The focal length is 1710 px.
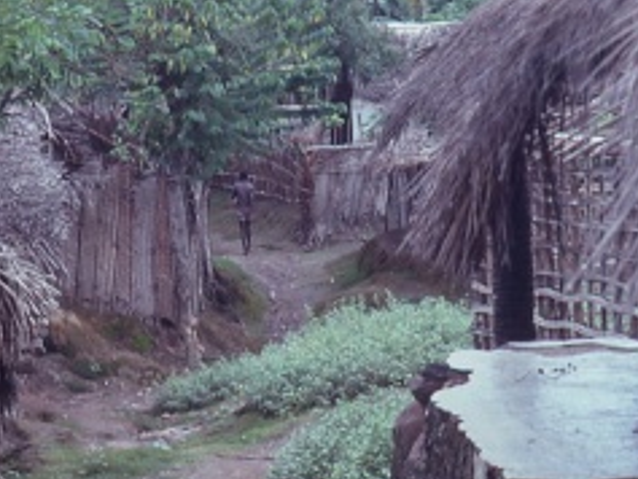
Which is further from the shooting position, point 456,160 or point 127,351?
point 127,351

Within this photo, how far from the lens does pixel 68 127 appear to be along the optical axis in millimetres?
20779

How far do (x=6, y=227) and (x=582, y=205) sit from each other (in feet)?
18.7

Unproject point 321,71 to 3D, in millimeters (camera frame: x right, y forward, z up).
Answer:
(37, 21414, 2102)

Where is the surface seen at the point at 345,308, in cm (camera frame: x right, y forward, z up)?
(33, 2055, -82)

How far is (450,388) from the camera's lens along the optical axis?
21.5 ft

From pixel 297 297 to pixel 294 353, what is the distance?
6506 millimetres

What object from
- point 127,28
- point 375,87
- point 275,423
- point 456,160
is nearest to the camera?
point 456,160

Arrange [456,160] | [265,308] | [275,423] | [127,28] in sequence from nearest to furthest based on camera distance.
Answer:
[456,160], [275,423], [127,28], [265,308]

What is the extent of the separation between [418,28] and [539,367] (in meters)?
22.2

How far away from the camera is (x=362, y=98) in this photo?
29057 mm

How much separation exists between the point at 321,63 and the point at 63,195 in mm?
5135

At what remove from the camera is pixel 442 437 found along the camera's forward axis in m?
6.27

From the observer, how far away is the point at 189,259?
64.3ft

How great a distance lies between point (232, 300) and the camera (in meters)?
21.8

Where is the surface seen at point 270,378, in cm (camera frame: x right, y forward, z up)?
(-44, 1581, -127)

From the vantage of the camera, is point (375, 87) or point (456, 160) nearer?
point (456, 160)

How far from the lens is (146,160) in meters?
19.4

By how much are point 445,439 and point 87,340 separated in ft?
41.7

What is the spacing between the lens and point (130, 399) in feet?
57.3

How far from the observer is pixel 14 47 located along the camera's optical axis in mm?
11196

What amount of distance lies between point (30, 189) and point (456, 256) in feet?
34.2
